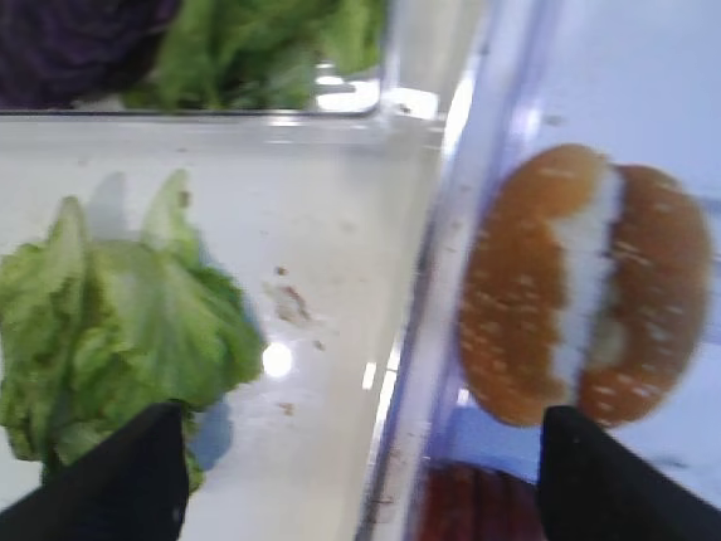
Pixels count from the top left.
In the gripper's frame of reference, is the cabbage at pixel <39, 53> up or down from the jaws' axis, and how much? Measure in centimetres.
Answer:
Shift 6.9 cm up.
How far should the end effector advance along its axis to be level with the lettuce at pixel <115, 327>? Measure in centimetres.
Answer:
12.1 cm in the pointing direction.
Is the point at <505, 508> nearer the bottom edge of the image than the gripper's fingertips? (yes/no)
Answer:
Yes.
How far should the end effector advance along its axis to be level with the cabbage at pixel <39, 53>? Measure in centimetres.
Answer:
14.9 cm in the pointing direction.
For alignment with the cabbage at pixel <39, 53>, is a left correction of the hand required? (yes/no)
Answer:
yes
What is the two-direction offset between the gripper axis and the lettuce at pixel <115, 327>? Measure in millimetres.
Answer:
Shift 97 mm left and 31 mm down.
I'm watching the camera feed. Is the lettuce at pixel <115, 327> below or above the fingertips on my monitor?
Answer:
In the camera image, the lettuce at pixel <115, 327> is above the fingertips.
